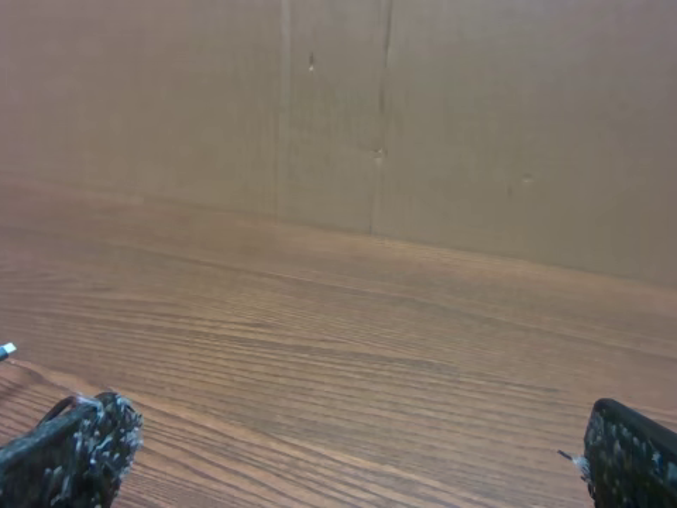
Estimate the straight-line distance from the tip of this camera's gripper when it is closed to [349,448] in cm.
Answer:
24.2

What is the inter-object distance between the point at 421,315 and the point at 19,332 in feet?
1.227

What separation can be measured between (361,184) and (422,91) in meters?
0.147

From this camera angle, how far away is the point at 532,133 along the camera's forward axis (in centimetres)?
53.7

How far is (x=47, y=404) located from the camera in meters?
0.348

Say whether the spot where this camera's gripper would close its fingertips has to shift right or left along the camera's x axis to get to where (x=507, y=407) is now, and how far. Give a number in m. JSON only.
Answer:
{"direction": "right", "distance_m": 0.127}

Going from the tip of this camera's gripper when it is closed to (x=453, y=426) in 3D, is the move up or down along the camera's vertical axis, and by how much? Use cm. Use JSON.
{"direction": "down", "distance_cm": 9.3}

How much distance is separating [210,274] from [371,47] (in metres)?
0.338

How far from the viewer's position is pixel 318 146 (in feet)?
2.081

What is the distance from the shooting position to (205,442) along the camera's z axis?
0.319 metres

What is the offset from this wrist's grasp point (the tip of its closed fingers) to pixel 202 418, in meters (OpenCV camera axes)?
(-0.104, 0.085, 0.243)

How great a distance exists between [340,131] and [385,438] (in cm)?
41.6

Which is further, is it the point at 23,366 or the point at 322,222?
the point at 322,222

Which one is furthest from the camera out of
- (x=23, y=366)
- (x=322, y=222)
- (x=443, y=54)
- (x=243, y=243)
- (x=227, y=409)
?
(x=322, y=222)

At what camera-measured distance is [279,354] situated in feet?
1.334

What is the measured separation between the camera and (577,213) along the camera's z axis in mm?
554

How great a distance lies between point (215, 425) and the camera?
1.090ft

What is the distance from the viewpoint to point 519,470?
30.0 centimetres

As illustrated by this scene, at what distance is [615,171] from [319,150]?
0.376 metres

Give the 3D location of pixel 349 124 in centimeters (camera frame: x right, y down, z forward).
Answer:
(1.5, -17.2, 60.9)

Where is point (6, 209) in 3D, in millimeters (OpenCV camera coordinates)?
(-483, -65, 691)

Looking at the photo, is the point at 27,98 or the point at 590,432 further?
the point at 27,98

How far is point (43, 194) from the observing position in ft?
2.473

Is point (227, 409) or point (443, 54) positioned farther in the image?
point (443, 54)

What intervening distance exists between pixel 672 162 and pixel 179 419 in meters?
0.569

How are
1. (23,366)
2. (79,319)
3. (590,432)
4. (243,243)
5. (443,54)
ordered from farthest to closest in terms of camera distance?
(243,243) → (443,54) → (79,319) → (23,366) → (590,432)

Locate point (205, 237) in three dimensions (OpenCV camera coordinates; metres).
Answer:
(-0.177, -0.022, 0.624)
